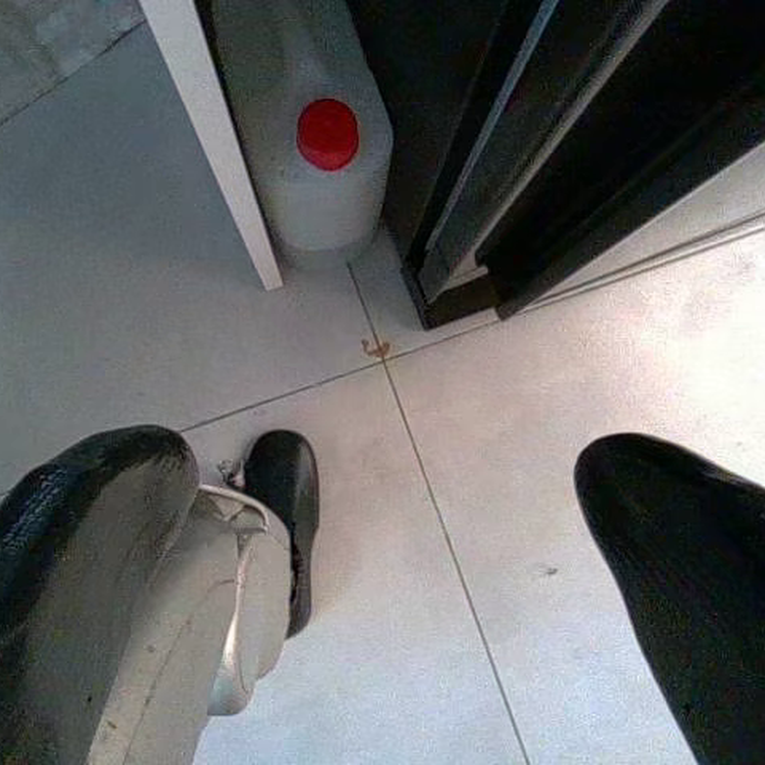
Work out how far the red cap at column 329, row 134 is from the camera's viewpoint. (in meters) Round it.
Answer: 0.44 meters from the camera.
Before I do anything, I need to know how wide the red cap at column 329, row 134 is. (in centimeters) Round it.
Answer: That'd be about 4 centimeters.
